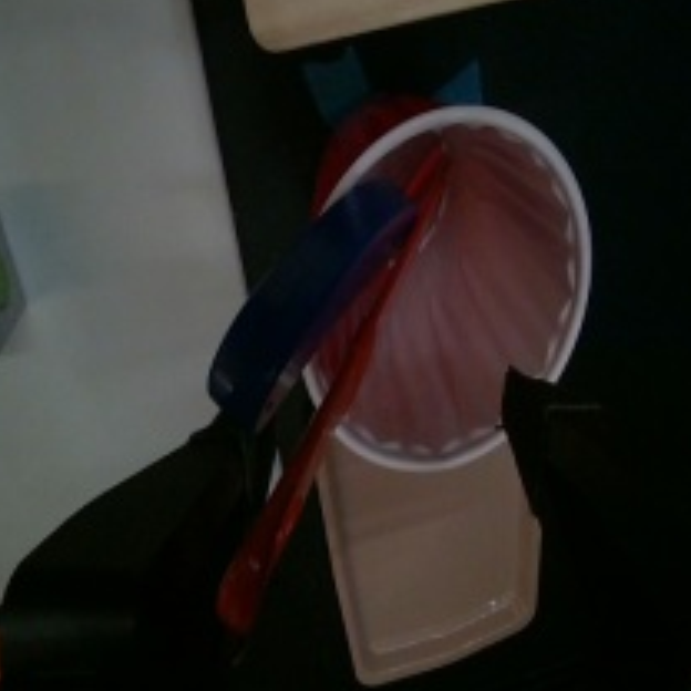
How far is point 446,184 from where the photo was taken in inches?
10.04

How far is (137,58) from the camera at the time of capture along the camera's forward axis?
0.223 metres

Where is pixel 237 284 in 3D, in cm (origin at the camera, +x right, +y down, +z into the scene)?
(-5.5, -2.4, 27.0)

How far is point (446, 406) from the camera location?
0.214m

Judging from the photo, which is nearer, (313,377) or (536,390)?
(536,390)

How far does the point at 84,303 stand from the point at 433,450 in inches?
7.00

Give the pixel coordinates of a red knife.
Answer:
[294,473]

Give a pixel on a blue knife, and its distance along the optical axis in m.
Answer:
[310,290], 0.121 m

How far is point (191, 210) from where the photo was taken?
9.89 inches

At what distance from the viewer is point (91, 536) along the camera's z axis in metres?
0.083

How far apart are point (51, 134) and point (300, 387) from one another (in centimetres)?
15.2

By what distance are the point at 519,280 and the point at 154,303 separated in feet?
0.580

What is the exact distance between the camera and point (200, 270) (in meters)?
0.263

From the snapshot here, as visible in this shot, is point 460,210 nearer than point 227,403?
No

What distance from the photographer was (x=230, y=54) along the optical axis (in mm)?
231

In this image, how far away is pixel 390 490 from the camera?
350mm

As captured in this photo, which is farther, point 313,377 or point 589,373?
point 589,373

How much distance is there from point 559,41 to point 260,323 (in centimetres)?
21.9

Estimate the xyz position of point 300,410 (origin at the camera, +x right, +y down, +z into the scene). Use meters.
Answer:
(-0.026, 0.029, 0.307)
